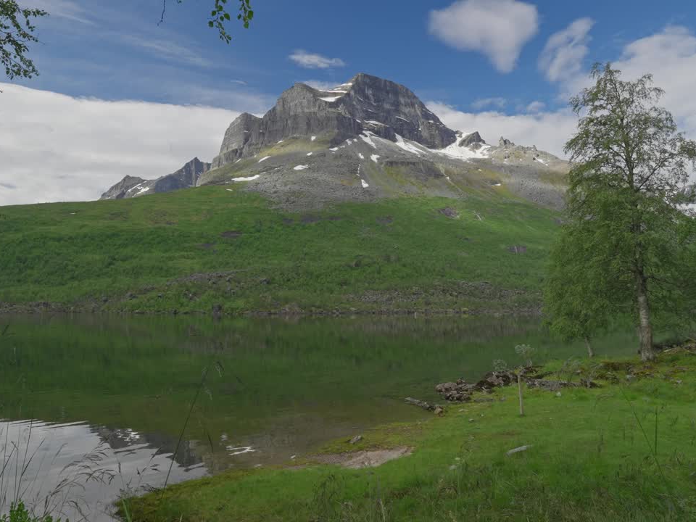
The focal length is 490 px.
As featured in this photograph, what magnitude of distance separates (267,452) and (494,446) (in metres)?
9.17

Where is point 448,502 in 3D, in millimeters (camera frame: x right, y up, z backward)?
(2164, -5217, -10635)

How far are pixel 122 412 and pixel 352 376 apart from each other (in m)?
18.4

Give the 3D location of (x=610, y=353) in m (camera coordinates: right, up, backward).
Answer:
(27.94, -9.86, -52.62)

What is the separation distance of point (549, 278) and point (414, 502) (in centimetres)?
3883

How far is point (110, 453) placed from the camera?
19.1 metres

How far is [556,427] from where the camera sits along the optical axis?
17.6 meters

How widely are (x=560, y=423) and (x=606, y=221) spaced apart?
658 inches

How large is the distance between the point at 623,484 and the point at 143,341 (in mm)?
61776

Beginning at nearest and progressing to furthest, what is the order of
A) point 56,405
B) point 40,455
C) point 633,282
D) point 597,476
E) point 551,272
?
point 597,476 < point 40,455 < point 56,405 < point 633,282 < point 551,272

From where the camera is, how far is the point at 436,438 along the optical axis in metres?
18.8

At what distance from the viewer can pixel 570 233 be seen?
32607mm

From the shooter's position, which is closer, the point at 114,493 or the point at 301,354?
the point at 114,493

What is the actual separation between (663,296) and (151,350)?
4824 centimetres

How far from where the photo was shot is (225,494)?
47.2 ft

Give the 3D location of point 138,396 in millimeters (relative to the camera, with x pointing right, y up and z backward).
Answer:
(-13036, -8467, -30299)

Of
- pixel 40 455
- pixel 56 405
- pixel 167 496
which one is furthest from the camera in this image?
pixel 56 405

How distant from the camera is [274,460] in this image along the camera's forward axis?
18.9 m

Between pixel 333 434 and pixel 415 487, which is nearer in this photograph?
pixel 415 487

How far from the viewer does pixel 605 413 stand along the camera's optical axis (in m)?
18.8

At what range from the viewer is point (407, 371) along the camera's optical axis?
4271cm

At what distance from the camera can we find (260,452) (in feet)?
64.9

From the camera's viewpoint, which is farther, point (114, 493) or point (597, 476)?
point (114, 493)
